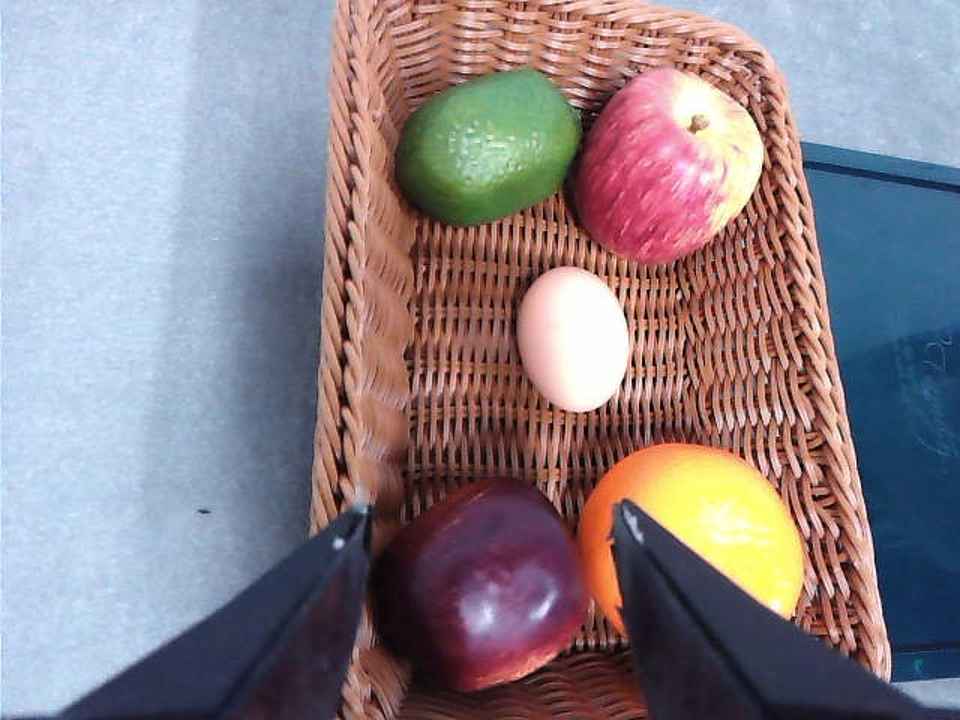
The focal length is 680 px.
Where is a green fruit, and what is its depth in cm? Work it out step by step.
Position in the image: (488, 146)
Edges: (397, 182), (577, 114)
Size in the image = √((577 - 397)² + (182 - 114)²) = 192 px
Actual size ≈ 7.7 cm
Distance from the camera = focal length × actual size / size in the image = 680 × 7.7 / 192 = 27.3 cm
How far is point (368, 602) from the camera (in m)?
0.218
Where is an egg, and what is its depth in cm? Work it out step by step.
Position in the image: (573, 338)
Edges: (565, 268), (581, 412)
Size in the image = √((581 - 565)² + (412 - 268)²) = 145 px
Actual size ≈ 5.8 cm
Distance from the camera = focal length × actual size / size in the image = 680 × 5.8 / 145 = 27.2 cm
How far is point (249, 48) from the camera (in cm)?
31.0
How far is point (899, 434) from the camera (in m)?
0.344
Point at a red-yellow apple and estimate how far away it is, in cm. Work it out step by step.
Position in the image: (668, 167)
Edges: (615, 251), (717, 88)
Size in the image = √((717 - 615)² + (251 - 88)²) = 192 px
Actual size ≈ 7.6 cm
Distance from the camera = focal length × actual size / size in the image = 680 × 7.6 / 192 = 26.9 cm
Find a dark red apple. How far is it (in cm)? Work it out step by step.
Position in the image: (480, 587)
Edges: (391, 650), (569, 531)
Size in the image = √((569 - 391)² + (650 - 531)²) = 214 px
Actual size ≈ 6.7 cm
Distance from the camera = focal length × actual size / size in the image = 680 × 6.7 / 214 = 21.3 cm
